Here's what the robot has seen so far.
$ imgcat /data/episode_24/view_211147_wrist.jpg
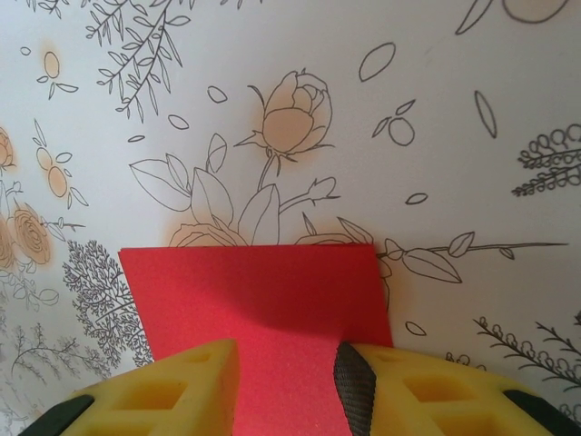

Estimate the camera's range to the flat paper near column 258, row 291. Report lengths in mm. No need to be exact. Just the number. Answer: 98
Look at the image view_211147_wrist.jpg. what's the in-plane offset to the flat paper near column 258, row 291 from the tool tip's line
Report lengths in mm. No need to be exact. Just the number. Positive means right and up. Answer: [-11, 12]
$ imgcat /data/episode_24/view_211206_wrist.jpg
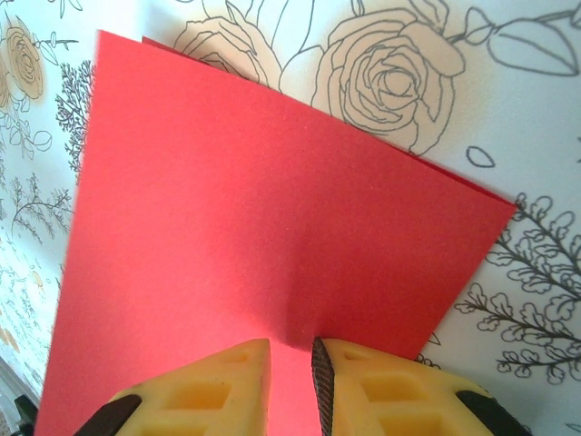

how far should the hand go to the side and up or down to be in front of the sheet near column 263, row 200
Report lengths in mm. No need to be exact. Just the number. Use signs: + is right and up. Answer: [-8, 40]
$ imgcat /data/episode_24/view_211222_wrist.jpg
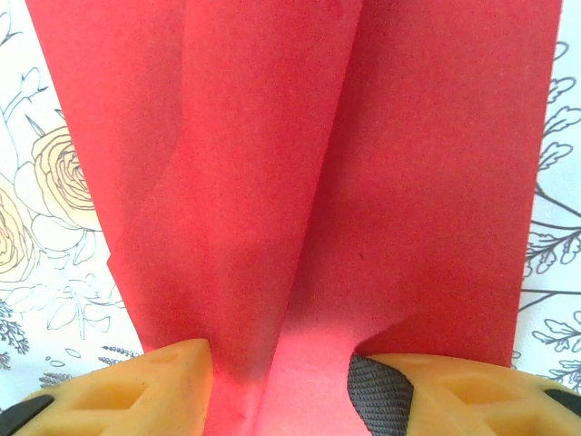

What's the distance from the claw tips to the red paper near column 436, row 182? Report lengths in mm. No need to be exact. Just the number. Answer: 58
